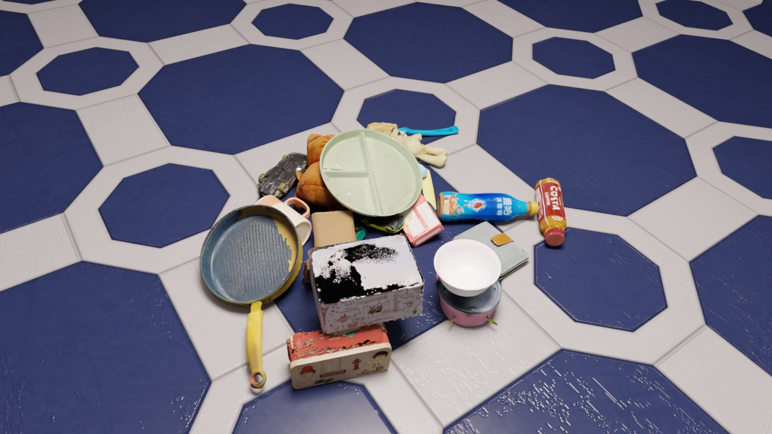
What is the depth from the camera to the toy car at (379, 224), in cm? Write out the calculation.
Edge pixels: (360, 221), (404, 218)
Physical size parallel to the image plane: about 9.4 cm
Size in the image = sqrt((404 - 360)^2 + (221 - 218)^2) = 44 px
Focal length: about 550 px
Depth = focal length * physical size / size in the image = 550 * 9.4 / 44 = 117.5 cm
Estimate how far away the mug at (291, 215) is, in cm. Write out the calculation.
Edge pixels: (260, 198), (308, 239)
Physical size parallel to the image plane: about 13.1 cm
Size in the image = sqrt((308 - 260)^2 + (239 - 198)^2) = 63 px
Depth = focal length * physical size / size in the image = 550 * 13.1 / 63 = 114.4 cm
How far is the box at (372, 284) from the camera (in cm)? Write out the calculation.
Edge pixels: (313, 294), (420, 272)
Physical size parallel to the image plane: about 19.4 cm
Size in the image = sqrt((420 - 313)^2 + (294 - 272)^2) = 109 px
Depth = focal length * physical size / size in the image = 550 * 19.4 / 109 = 97.9 cm
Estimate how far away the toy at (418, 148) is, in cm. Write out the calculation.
Edge pixels: (392, 130), (445, 162)
Physical size parallel to the image plane: about 15.2 cm
Size in the image = sqrt((445 - 392)^2 + (162 - 130)^2) = 62 px
Depth = focal length * physical size / size in the image = 550 * 15.2 / 62 = 134.8 cm
